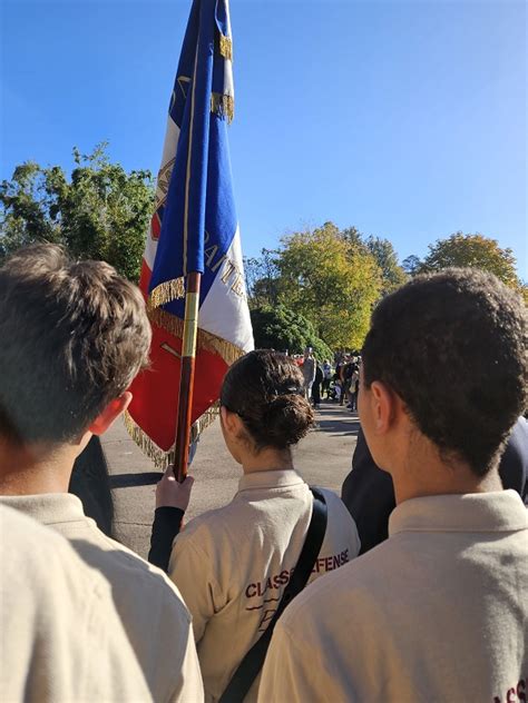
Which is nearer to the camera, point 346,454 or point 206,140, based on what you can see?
point 206,140

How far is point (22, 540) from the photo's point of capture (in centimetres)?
66

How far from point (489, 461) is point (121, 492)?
248 inches

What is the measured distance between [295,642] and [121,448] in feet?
29.0

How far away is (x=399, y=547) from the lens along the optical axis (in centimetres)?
90

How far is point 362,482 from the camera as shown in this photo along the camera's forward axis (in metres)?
2.03

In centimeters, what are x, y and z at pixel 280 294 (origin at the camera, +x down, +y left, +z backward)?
(-356, -100, -3212)

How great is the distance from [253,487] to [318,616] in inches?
31.8

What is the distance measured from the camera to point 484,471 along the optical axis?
0.98 m

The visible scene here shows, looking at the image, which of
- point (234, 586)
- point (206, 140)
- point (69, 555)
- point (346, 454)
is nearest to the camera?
point (69, 555)

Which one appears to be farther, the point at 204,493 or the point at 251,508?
the point at 204,493

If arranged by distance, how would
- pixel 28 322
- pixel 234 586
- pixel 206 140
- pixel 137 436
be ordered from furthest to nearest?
pixel 137 436, pixel 206 140, pixel 234 586, pixel 28 322

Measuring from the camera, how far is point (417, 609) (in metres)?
0.85

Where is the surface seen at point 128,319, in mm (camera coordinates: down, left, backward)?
(-66, 280, -1072)

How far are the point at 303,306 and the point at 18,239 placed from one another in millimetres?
15836

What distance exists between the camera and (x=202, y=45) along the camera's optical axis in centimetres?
313

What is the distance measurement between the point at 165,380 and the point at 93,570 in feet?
9.42

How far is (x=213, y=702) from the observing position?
1576mm

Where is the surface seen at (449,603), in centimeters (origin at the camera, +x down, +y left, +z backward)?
(41, -30, -85)

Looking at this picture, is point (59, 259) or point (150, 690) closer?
point (150, 690)

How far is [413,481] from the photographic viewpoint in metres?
1.00

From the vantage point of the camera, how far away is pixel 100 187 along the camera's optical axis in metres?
24.3

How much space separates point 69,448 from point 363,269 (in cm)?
2958
